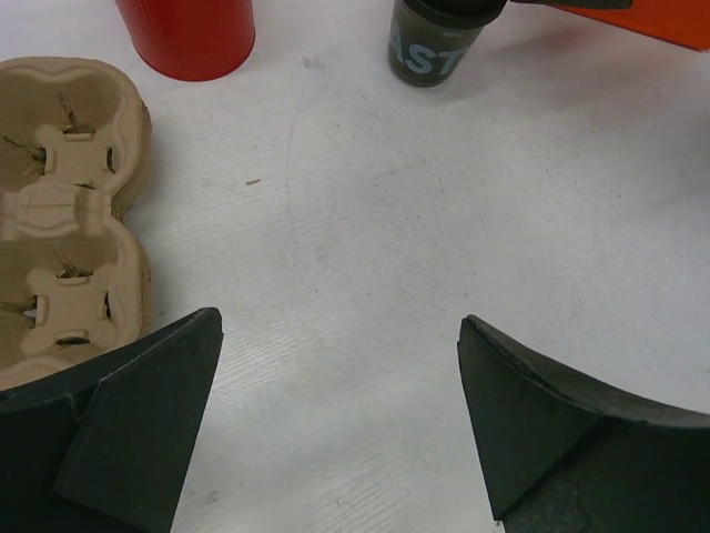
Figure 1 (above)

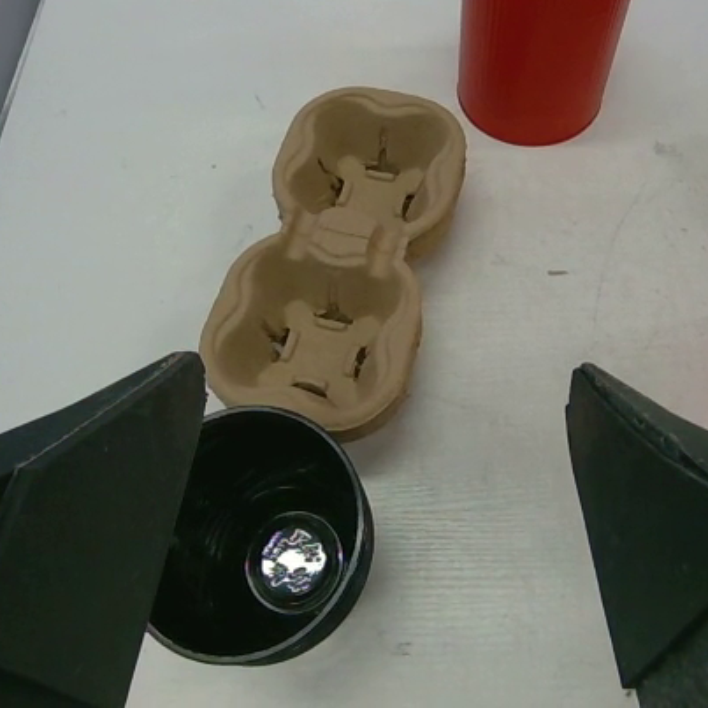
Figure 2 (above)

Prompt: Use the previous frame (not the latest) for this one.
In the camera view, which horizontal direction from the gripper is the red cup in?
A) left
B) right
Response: A

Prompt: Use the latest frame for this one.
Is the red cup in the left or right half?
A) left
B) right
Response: B

